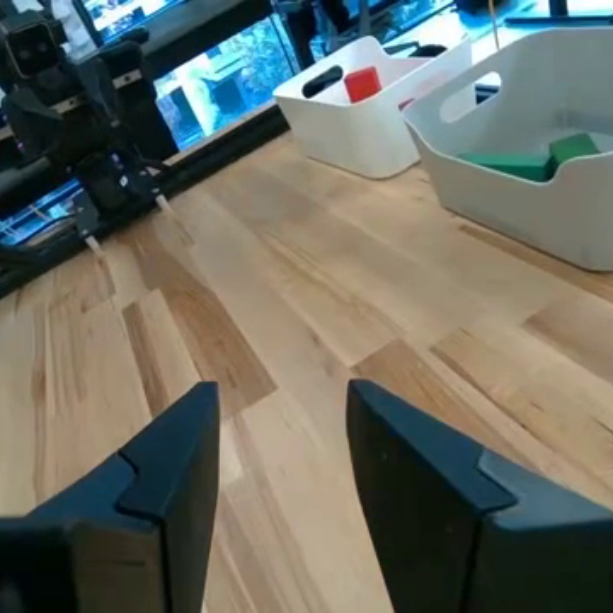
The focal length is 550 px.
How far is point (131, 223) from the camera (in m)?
0.747
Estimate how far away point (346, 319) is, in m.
0.388
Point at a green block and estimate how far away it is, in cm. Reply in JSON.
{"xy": [523, 162], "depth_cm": 40.0}
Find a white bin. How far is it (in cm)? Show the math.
Pixel: (353, 137)
Opposite edges: (304, 149), (470, 52)
Size in the image = sqrt((470 - 304)^2 + (149 - 52)^2) = 192 px
Real size ≈ 19.4 cm
Depth = focal length * real size / size in the image = 550 * 19.4 / 192 = 55.6 cm
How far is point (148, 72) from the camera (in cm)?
57.1
